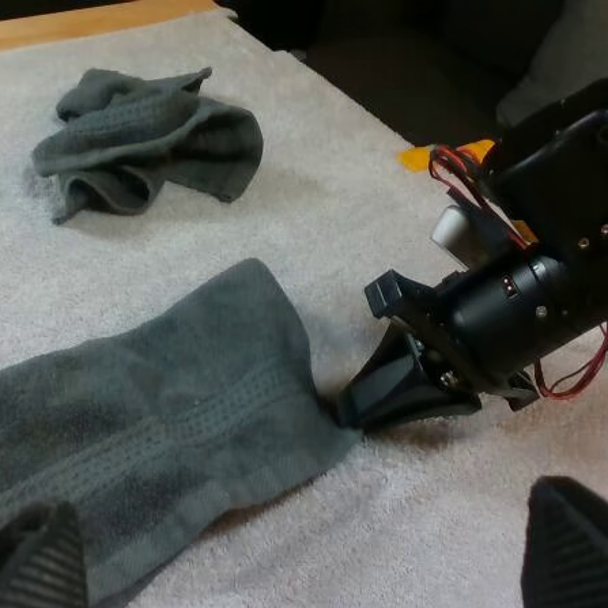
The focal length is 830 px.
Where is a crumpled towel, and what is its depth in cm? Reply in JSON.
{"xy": [150, 136], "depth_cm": 59.9}
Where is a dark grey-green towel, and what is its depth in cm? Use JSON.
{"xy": [117, 435], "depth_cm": 45.9}
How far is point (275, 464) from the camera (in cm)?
46.6
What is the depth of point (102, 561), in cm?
41.0
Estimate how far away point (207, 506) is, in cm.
44.1
